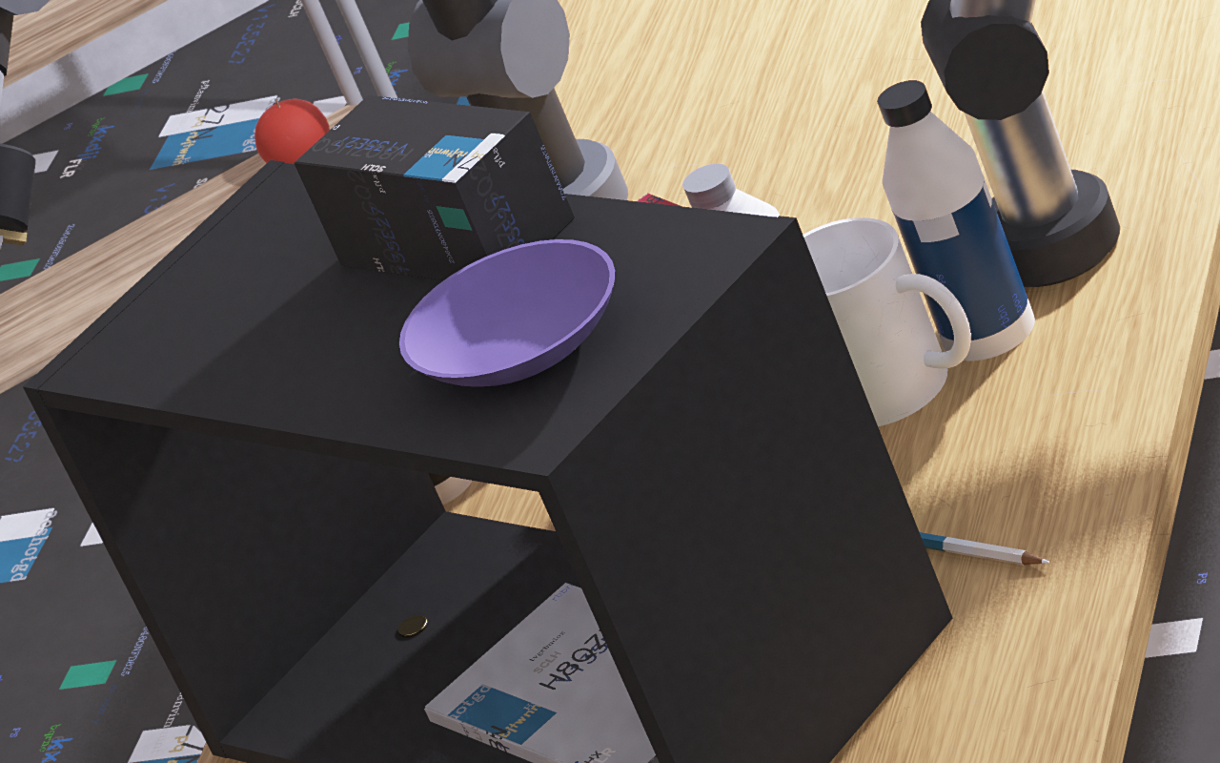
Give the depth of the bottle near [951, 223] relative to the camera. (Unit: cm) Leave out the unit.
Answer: 254
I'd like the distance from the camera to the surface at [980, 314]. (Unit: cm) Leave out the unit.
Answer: 257
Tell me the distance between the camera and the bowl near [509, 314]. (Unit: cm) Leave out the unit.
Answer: 226
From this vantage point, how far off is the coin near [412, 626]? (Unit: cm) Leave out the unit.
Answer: 254
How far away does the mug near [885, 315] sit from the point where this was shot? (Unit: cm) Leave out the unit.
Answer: 253
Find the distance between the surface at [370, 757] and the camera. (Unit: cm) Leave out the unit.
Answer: 245
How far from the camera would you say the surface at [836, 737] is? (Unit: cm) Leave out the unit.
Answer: 232
